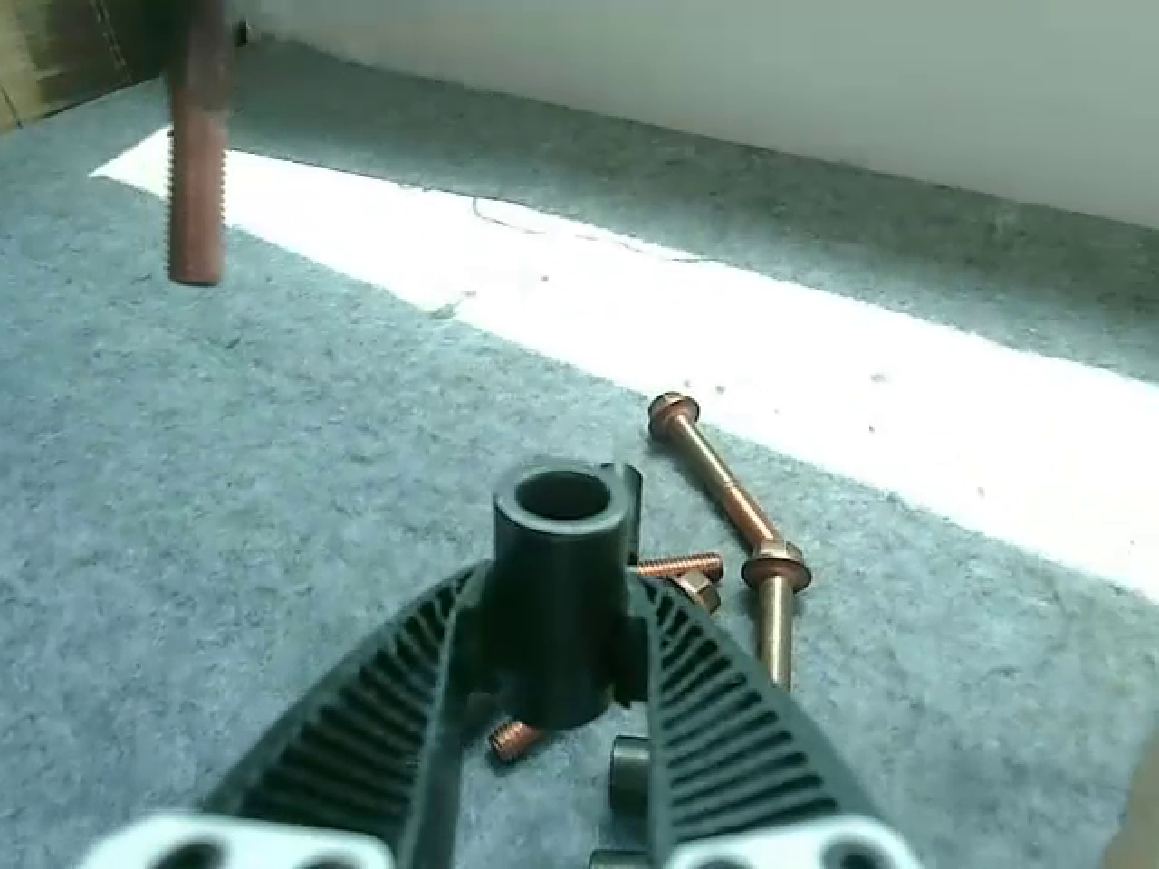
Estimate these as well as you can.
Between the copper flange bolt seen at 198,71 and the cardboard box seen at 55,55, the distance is 62.0 cm.
